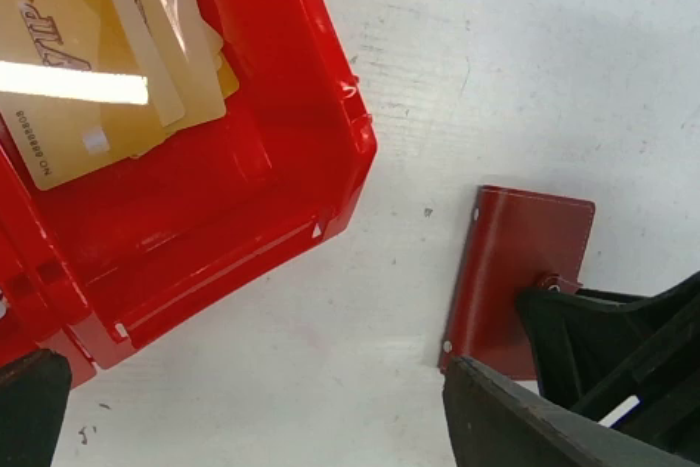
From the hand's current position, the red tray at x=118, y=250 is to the left.
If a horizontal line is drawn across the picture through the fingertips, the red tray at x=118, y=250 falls above it.
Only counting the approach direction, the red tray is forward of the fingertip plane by 104 mm.
